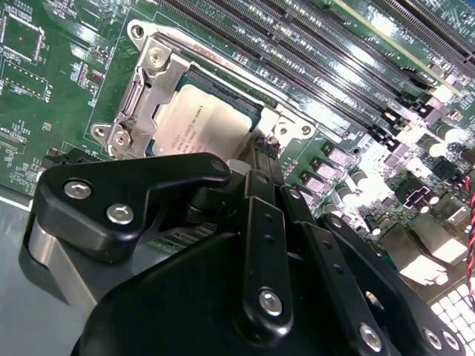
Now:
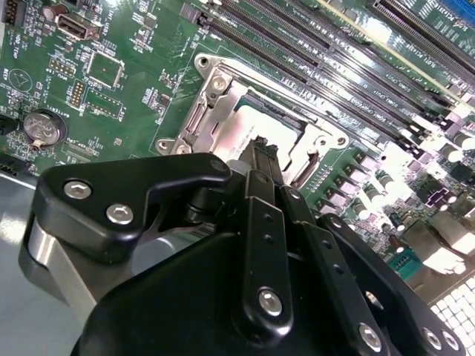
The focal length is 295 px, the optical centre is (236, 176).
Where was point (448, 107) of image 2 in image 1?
[428, 90]
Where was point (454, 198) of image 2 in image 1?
[436, 198]
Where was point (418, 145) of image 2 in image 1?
[395, 136]
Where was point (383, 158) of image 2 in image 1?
[355, 151]
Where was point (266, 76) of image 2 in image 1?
[213, 50]
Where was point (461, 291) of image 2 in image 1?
[442, 305]
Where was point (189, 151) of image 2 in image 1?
[129, 139]
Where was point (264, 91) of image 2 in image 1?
[212, 68]
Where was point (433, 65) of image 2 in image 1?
[411, 41]
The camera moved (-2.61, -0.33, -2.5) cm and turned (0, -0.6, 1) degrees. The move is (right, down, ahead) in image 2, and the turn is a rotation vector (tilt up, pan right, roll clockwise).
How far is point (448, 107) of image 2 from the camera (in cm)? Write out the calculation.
In image 1: (428, 90)
Lens distortion: small
Corrected for the turn = (428, 90) rotated by (0, 0.6, -1) degrees = (431, 86)
Shift in y = 86 - 107 = -21 px
Pixels from centre = 86 - 176 = -90 px
Depth = (focal length * move down - pixels from centre * move ahead) / shift = (295 * (-0.33) - (-90) * (-2.5)) / (-21) = (-97.35 - 225) / (-21) = -322.35 / (-21) = 15.4 cm
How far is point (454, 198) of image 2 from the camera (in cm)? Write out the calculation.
In image 1: (436, 198)
Lens distortion: small
Corrected for the turn = (436, 198) rotated by (0, 0.6, -1) degrees = (441, 195)
Shift in x = 441 - 454 = -13 px
Pixels from centre = 441 - 236 = 205 px
Depth = (focal length * move right - pixels from centre * move ahead) / shift = (295 * (-2.61) - 205 * (-2.5)) / (-13) = (-769.95 - (-512.5)) / (-13) = -257.45 / (-13) = 19.8 cm
